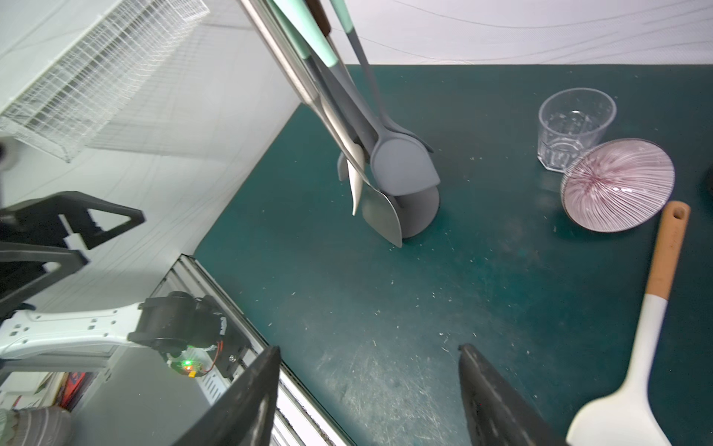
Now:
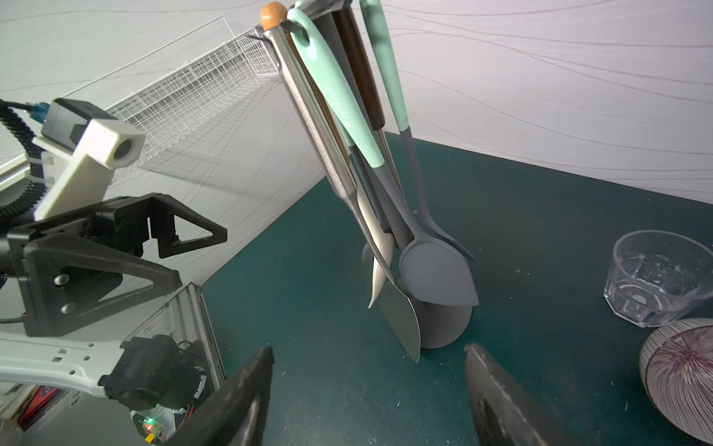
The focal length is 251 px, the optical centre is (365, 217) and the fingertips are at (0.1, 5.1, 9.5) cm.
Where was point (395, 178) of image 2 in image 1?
[350, 81]
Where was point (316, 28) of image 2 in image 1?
out of view
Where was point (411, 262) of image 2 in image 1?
[381, 161]
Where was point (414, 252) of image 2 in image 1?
[382, 151]
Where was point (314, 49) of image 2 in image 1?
out of view
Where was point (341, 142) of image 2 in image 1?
[295, 49]
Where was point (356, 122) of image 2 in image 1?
[304, 20]
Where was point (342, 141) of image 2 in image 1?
[296, 49]
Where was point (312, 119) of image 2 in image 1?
[266, 27]
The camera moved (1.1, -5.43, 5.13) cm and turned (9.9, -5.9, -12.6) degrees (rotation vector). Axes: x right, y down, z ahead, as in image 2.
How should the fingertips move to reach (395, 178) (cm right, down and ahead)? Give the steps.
In image 1: (350, 81)
Lens distortion: small, but non-square pixels can throw off triangulation
Estimated depth ≈ 25.4 cm
Right of the camera ≈ 3.1 cm
Down from the camera ≈ -3.7 cm
Offset = (right, down, depth) - fingertips = (3.1, -3.7, 25.4) - (0.1, 5.1, 9.5) = (3.0, -8.8, 15.9) cm
Between the fingers? no
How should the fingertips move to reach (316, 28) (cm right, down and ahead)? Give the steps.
In image 1: out of view, so can't triangulate
Estimated depth ≈ 15.0 cm
Right of the camera ≈ -3.0 cm
Down from the camera ≈ -10.6 cm
Offset = (right, down, depth) - fingertips = (-3.0, -10.6, 15.0) - (0.1, 5.1, 9.5) = (-3.1, -15.7, 5.5) cm
Between the fingers? no
